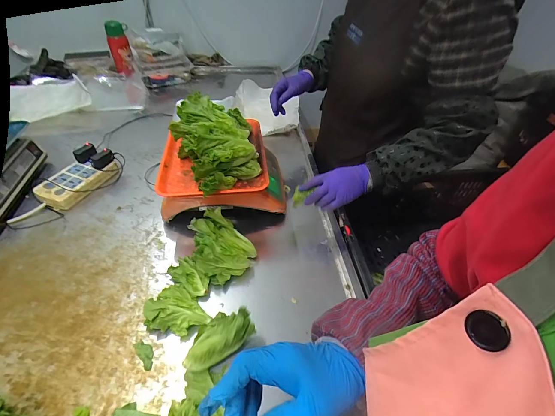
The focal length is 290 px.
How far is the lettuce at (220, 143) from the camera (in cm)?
62.3
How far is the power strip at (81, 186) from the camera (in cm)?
73.6
